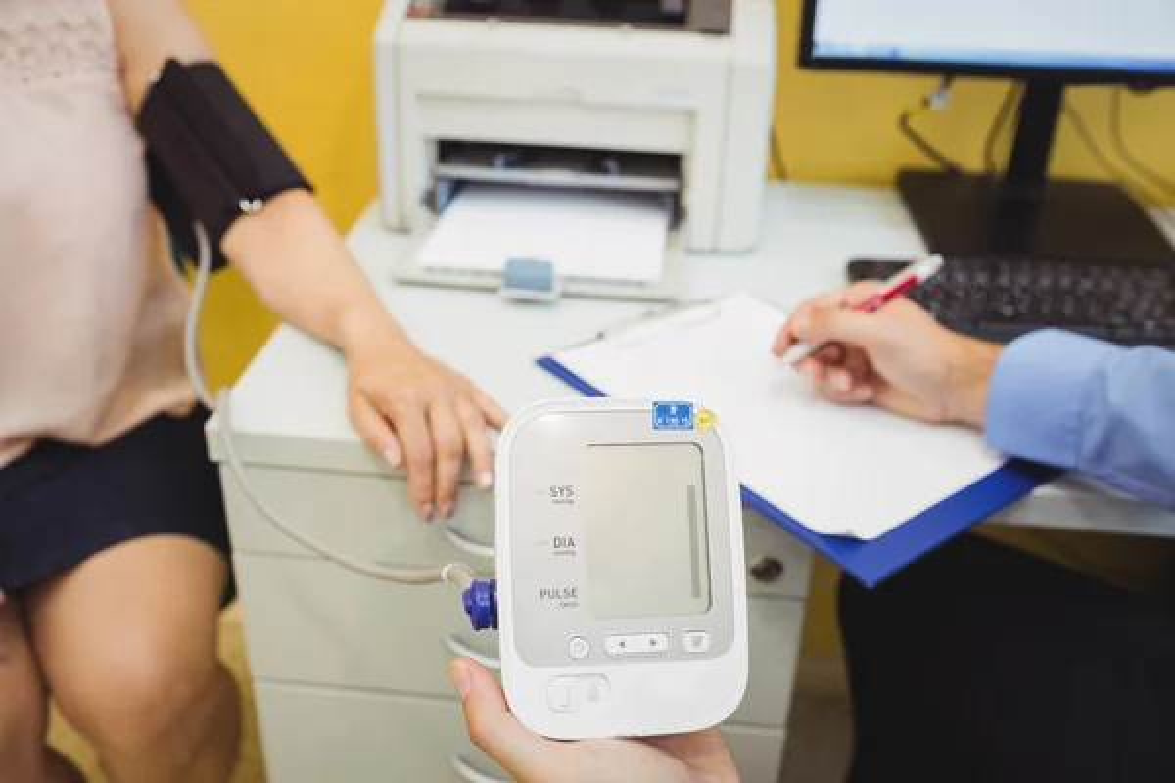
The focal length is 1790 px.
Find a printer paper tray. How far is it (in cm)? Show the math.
Location: (568, 284)
Edges: (394, 271), (684, 280)
Span in pixels = √((684 − 394)² + (280 − 271)²) = 290 px
Real span ≈ 20.6 cm
Depth = focal length × real span / span in pixels = 1790 × 20.6 / 290 = 127.2 cm
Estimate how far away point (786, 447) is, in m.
1.106
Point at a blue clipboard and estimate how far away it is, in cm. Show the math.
Location: (905, 533)
Edges: (537, 361), (1046, 482)
Span in pixels = √((1046 − 537)² + (482 − 361)²) = 523 px
Real span ≈ 30.6 cm
Depth = focal length × real span / span in pixels = 1790 × 30.6 / 523 = 104.7 cm
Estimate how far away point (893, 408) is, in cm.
114.5
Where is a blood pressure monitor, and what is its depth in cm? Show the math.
Location: (617, 568)
Edges: (610, 400), (629, 733)
Span in pixels = √((629 − 610)² + (733 − 400)²) = 334 px
Real span ≈ 17.5 cm
Depth = focal length × real span / span in pixels = 1790 × 17.5 / 334 = 93.8 cm
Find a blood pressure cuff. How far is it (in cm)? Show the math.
Location: (208, 155)
Edges: (179, 63), (224, 265)
Span in pixels = √((224 − 179)² + (265 − 63)²) = 207 px
Real span ≈ 14.4 cm
Depth = focal length × real span / span in pixels = 1790 × 14.4 / 207 = 124.5 cm
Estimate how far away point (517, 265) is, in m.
1.248
